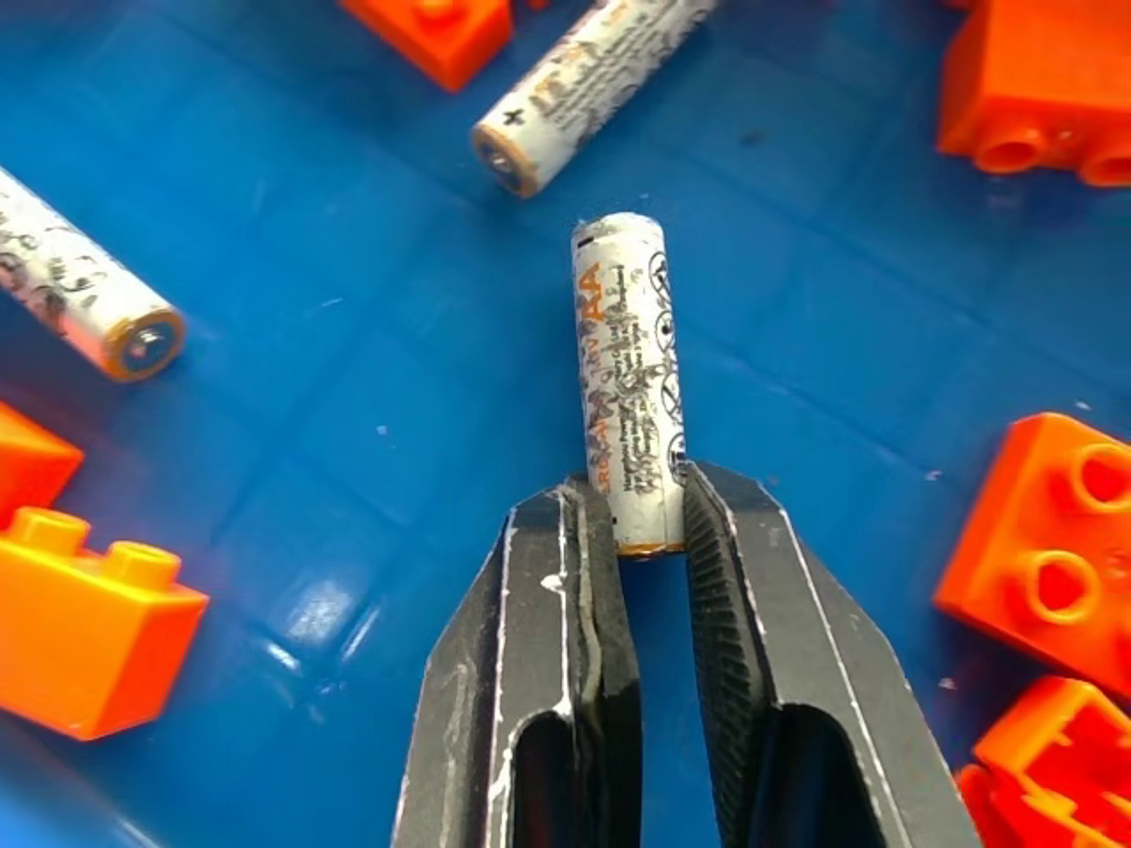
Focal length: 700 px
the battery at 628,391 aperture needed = 0.014 meters
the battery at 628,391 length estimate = 0.048 meters
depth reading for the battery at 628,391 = 0.098 meters
